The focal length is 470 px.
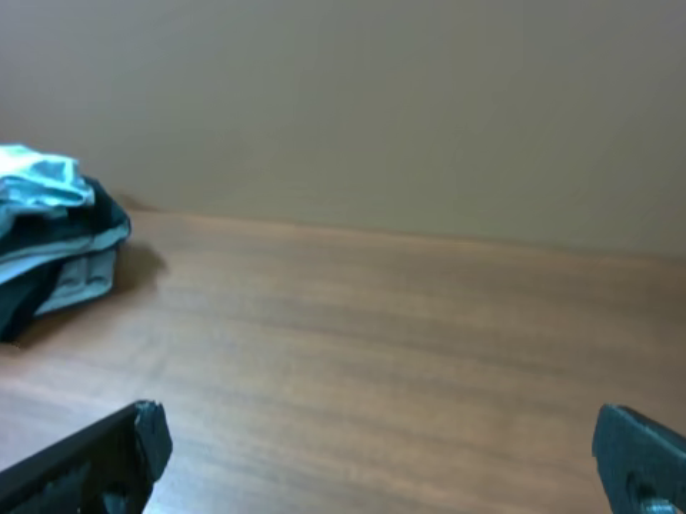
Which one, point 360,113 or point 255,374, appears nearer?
point 255,374

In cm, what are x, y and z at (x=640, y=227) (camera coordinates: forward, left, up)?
(53.0, -36.0, 3.5)

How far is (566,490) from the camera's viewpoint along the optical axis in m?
0.320

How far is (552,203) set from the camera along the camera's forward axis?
554 mm

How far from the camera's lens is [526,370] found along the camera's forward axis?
41.9cm

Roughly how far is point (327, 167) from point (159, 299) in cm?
27.5

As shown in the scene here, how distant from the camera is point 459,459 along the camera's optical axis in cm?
35.1

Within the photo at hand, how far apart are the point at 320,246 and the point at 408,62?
0.266 meters

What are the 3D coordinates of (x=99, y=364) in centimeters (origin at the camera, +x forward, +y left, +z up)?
(49.2, 24.7, -11.0)

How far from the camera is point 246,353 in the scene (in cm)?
48.2

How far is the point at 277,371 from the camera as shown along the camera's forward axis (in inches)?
17.88

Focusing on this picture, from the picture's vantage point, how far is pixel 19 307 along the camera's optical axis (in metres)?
0.526

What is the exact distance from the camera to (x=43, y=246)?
547 millimetres

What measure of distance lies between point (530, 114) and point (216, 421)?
45.3 centimetres

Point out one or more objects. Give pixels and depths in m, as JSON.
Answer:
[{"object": "dark garment", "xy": [79, 232], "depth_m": 0.570}, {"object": "plain wall", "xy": [429, 100], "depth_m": 0.542}]

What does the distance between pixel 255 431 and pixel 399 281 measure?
0.247 metres

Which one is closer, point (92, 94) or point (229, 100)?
point (229, 100)

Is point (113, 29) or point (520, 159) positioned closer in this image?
point (520, 159)
